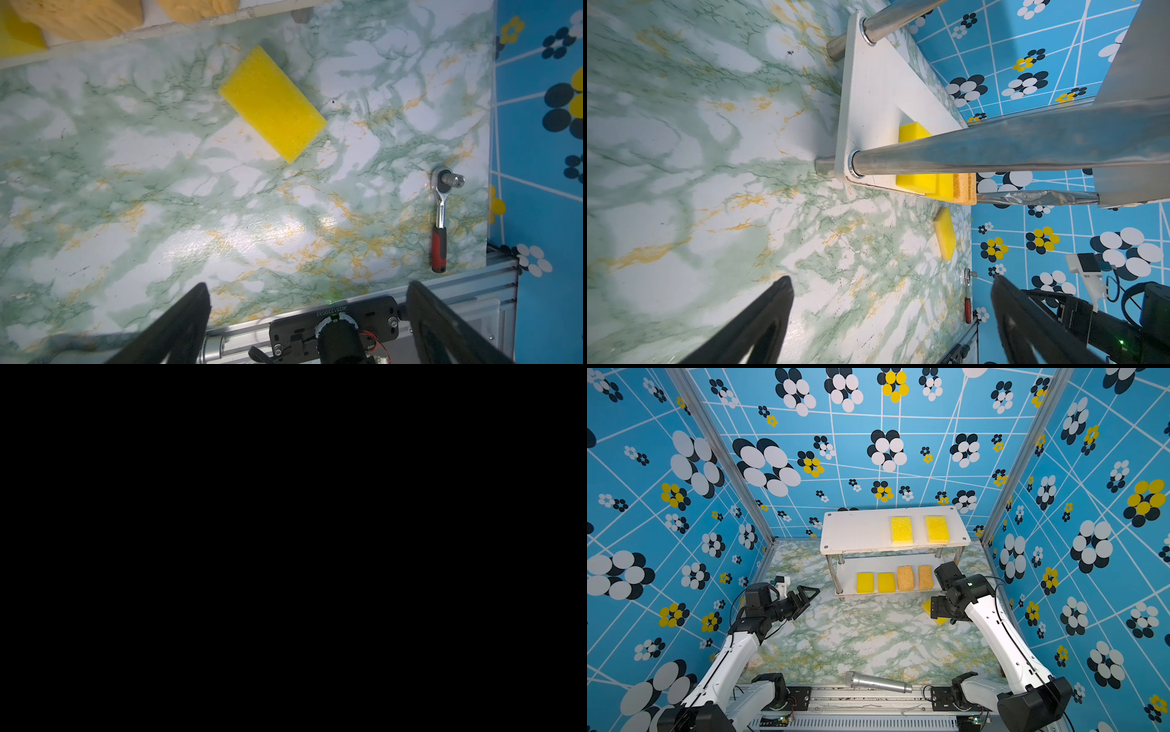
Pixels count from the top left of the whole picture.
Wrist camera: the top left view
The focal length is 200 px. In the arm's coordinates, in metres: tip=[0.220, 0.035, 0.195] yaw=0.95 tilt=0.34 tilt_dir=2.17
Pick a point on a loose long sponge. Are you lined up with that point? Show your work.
Loose long sponge: at (272, 104)
Where the gripper would land: (289, 194)
Gap right in the image ≈ -0.017 m
Gap up in the image ≈ 0.107 m
Image right, in the arm's axes = (cos(yaw), sin(yaw)) = (cos(0.95), sin(0.95)) = (0.582, 0.813)
Image up, in the arm's axes = (-sin(yaw), cos(yaw)) = (-0.813, 0.582)
Move = gap right × image right + gap up × image up = -0.017 × (0.582, 0.813) + 0.107 × (-0.813, 0.582) = (-0.097, 0.048) m
Target = tip + move = (0.220, 0.035) + (-0.097, 0.048) = (0.123, 0.083) m
Distance to move = √((-0.097)² + 0.048²) = 0.108 m
Lined up (within 0.02 m)? 0.108 ≥ 0.02, so no
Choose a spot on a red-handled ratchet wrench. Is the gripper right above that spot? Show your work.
Red-handled ratchet wrench: at (440, 221)
Where the gripper would land: (289, 194)
Gap right in the image ≈ 0.218 m
Gap up in the image ≈ -0.042 m
Image right, in the arm's axes = (cos(yaw), sin(yaw)) = (cos(0.95), sin(0.95)) = (0.582, 0.813)
Image up, in the arm's axes = (-sin(yaw), cos(yaw)) = (-0.813, 0.582)
Move = gap right × image right + gap up × image up = 0.218 × (0.582, 0.813) + (-0.042) × (-0.813, 0.582) = (0.161, 0.153) m
Target = tip + move = (0.220, 0.035) + (0.161, 0.153) = (0.381, 0.188) m
Distance to move = √(0.161² + 0.153²) = 0.222 m
Lined up (within 0.02 m)? 0.222 ≥ 0.02, so no
